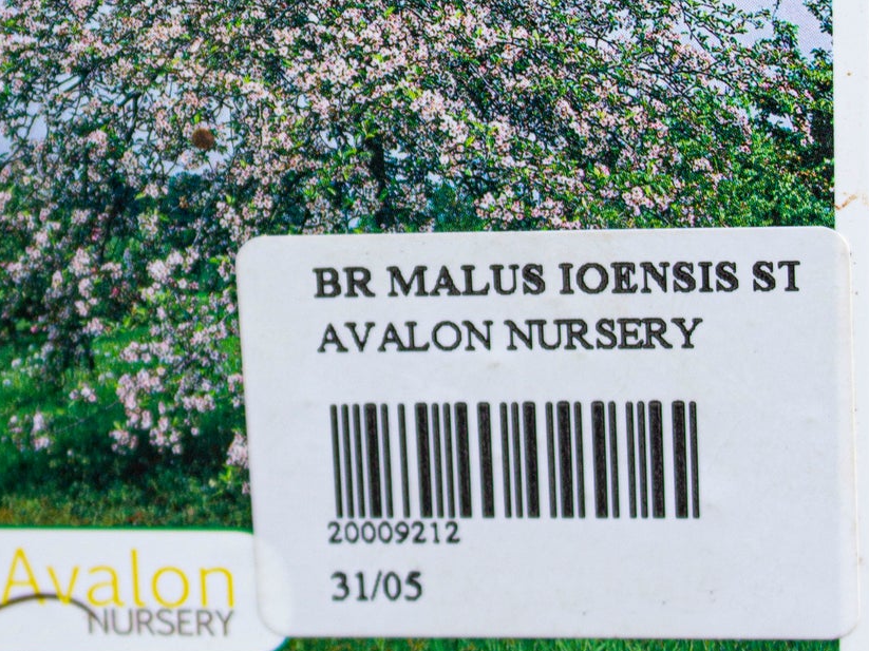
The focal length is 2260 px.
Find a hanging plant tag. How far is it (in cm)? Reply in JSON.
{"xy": [341, 167], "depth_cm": 20.3}
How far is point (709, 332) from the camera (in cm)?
20.2
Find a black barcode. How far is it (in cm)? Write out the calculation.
Location: (517, 460)
Endpoints: (335, 460), (696, 460)
Size in pixels = 696 - 335 = 361 px
True size ≈ 3.3 cm
Depth = focal length × true size / size in pixels = 2260 × 3.3 / 361 = 20.7 cm
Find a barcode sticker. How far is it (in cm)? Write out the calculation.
Location: (554, 435)
Endpoints: (247, 425), (851, 444)
Size in pixels = √((851 - 247)² + (444 - 425)²) = 604 px
True size ≈ 5.5 cm
Depth = focal length × true size / size in pixels = 2260 × 5.5 / 604 = 20.6 cm
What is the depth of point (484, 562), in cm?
20.8
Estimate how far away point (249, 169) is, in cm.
20.4
